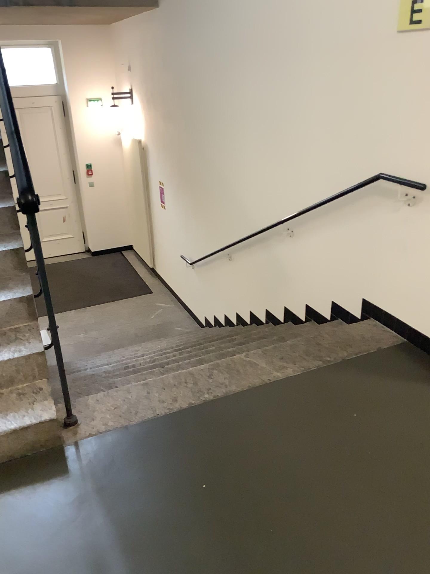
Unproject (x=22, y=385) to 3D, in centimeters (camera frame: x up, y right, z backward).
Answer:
(-47, -86, -214)

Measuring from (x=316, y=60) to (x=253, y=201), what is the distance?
1349 mm

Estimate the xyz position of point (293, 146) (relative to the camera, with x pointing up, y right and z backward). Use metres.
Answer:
(0.96, 0.56, -3.37)

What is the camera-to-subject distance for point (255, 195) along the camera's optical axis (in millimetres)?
4027

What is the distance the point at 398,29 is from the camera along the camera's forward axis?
7.63 ft

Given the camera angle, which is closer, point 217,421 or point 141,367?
point 217,421

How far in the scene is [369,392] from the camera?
2.30 metres

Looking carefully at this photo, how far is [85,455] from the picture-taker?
1969 mm

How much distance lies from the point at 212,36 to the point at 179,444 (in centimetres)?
364

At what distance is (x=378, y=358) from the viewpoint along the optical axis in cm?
256

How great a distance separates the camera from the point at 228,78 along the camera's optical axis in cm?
411

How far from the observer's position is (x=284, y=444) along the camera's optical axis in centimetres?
200

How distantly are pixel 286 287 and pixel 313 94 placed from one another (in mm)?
1487

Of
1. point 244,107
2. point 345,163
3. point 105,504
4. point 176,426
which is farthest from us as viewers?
point 244,107

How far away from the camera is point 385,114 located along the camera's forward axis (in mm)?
2523

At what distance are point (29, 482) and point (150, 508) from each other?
50 cm

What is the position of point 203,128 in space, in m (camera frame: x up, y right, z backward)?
(1.53, -0.10, -4.75)

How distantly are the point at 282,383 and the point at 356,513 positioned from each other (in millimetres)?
793

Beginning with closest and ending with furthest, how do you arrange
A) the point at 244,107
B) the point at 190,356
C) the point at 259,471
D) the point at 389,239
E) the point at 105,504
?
1. the point at 105,504
2. the point at 259,471
3. the point at 389,239
4. the point at 190,356
5. the point at 244,107

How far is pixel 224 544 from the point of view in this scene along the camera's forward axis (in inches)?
62.7

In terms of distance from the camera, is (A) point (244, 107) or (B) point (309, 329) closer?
(B) point (309, 329)

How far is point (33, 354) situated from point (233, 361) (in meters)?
1.05

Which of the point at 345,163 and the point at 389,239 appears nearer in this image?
the point at 389,239
